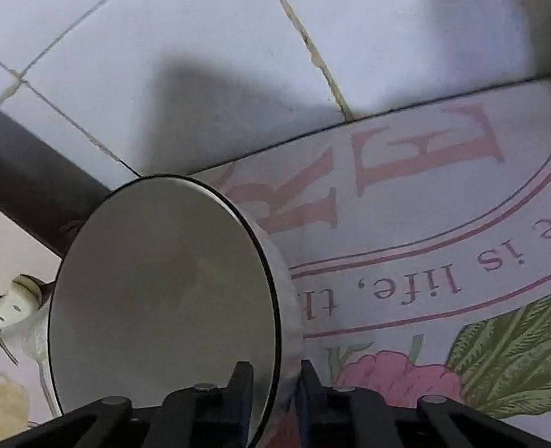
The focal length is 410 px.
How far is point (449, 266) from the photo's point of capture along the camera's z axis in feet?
0.557

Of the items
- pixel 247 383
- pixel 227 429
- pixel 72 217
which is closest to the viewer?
pixel 227 429

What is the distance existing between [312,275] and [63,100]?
18.1cm

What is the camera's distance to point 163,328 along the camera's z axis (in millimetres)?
172

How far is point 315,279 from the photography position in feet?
0.656

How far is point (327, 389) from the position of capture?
0.099 metres

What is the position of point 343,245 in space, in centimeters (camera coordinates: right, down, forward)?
(3.4, 1.0, 20.2)

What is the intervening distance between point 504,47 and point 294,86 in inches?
4.54

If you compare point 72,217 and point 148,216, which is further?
point 72,217

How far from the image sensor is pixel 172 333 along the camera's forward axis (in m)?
0.170

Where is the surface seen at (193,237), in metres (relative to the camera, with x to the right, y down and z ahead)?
(-0.032, 0.005, 0.159)

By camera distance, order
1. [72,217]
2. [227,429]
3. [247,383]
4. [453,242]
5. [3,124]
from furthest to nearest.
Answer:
[72,217] > [3,124] > [453,242] > [247,383] > [227,429]

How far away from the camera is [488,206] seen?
0.174 metres

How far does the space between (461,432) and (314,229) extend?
14.8 cm

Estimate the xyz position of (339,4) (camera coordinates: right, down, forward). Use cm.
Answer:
(3.0, -10.4, 17.4)

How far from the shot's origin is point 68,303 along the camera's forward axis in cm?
17.3

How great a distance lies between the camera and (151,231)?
0.543 ft

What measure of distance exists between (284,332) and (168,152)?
18.1 cm

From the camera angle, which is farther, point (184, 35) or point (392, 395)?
point (184, 35)

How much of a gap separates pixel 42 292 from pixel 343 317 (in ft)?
0.855

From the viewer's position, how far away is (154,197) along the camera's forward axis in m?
0.159

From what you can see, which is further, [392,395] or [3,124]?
[3,124]

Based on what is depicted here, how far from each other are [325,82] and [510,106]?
0.334 ft
